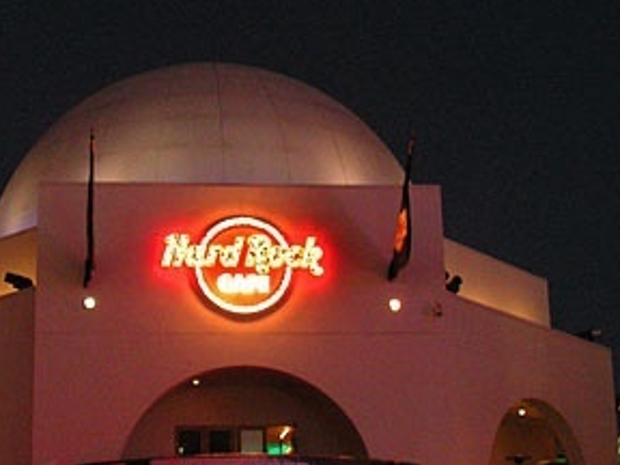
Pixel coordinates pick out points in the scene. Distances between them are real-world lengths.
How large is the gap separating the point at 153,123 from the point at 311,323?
7.95 metres

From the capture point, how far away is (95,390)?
105 ft

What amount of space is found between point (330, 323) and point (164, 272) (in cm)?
400

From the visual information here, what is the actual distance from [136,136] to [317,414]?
8790mm

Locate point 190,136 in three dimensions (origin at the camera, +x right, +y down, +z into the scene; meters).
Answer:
(-3.09, -2.48, 37.33)

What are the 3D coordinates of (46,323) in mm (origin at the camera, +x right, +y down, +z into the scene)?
(-5988, 2073, 32380)

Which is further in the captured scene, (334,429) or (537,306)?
(537,306)

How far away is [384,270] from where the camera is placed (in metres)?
33.8

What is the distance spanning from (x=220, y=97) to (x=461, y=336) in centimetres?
944

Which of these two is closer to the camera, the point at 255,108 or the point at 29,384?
the point at 29,384

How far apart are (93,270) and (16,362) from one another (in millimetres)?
2811

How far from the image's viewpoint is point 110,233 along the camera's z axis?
3318 cm

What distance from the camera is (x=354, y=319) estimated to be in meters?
33.4

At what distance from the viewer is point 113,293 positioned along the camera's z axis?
1291 inches

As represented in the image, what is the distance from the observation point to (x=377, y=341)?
3343cm

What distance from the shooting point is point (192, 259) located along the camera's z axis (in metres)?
32.8

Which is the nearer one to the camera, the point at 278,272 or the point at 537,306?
the point at 278,272

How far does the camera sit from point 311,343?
33150 millimetres

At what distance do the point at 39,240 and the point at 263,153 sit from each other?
714cm

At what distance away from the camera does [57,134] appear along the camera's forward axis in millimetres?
40073

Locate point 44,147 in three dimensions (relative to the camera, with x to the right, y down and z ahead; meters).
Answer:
(-7.44, -2.39, 40.09)
